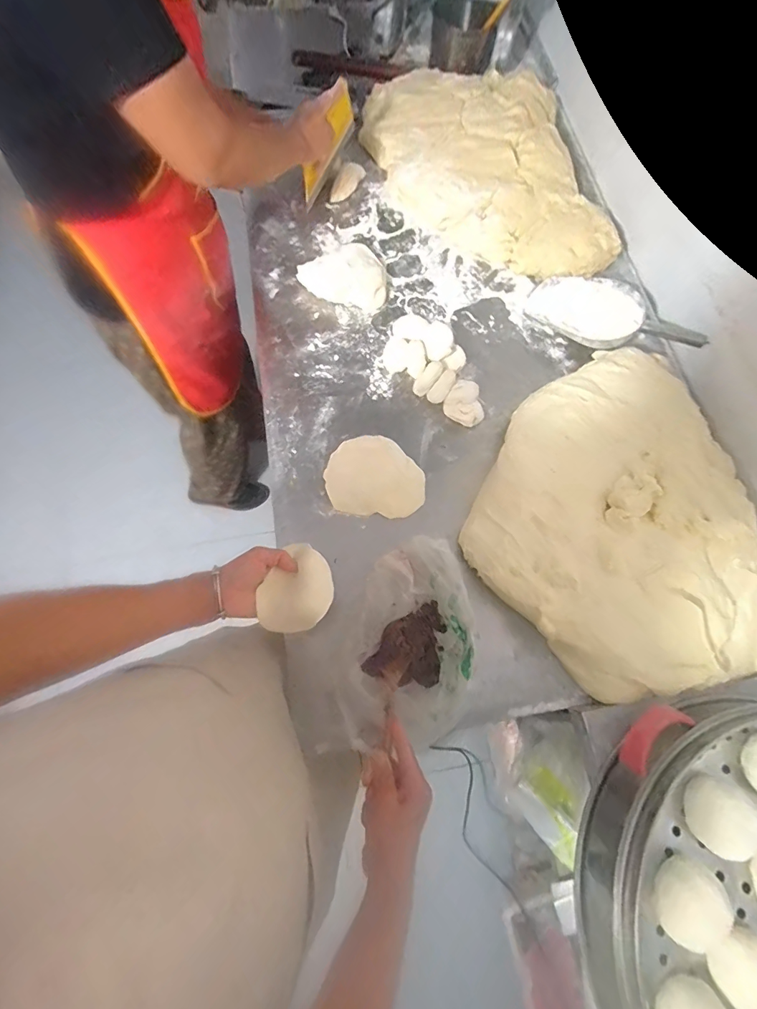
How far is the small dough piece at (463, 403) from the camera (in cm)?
73.0
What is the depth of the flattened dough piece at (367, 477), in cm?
69.3
